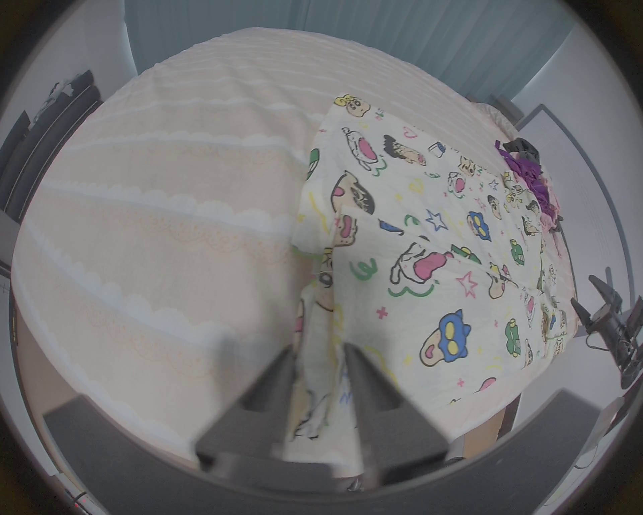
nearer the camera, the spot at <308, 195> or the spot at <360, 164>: The spot at <308, 195>
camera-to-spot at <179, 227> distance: 9.7 centimetres
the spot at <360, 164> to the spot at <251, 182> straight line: 9.8 centimetres
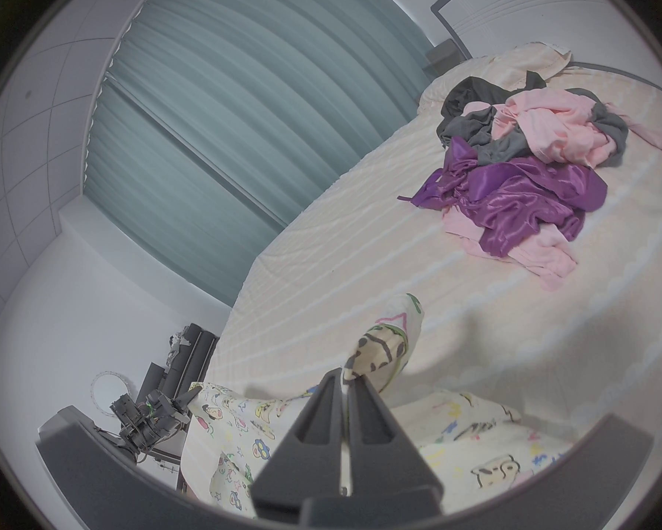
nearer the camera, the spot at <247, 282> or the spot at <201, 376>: The spot at <247, 282>
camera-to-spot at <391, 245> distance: 35.3 centimetres
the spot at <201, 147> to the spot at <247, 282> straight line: 110.6 centimetres
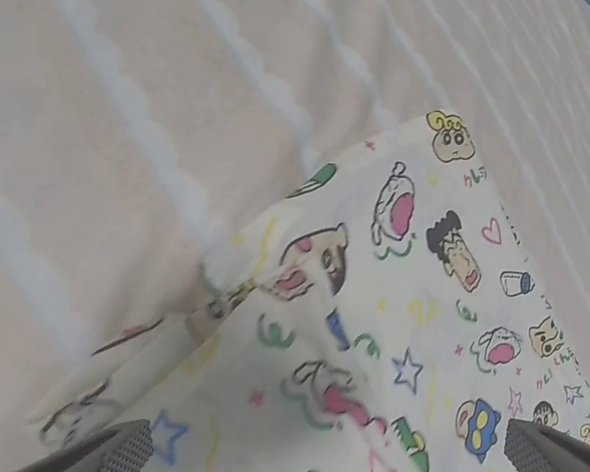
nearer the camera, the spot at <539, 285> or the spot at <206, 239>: The spot at <206, 239>
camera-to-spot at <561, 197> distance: 37.4 centimetres
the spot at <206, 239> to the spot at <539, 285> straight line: 30.7 centimetres
